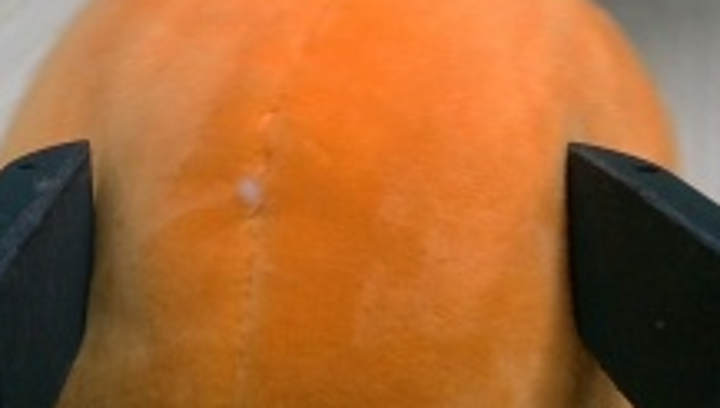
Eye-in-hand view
point [18, 11] distance from viewpoint (centimeters) = 23
lens-to-point [608, 340] distance (centimeters) = 9
camera range to point [638, 316] (centimeters) = 8
3D distance between point [638, 316] and point [147, 349] (centimeters) = 5
range to point [147, 349] (centimeters) = 8
camera range to point [223, 403] (centimeters) = 7
3D distance between point [665, 84] and point [18, 11] (centimeters) = 22
extra camera distance point [665, 84] compared to point [505, 150] (centimeters) = 16
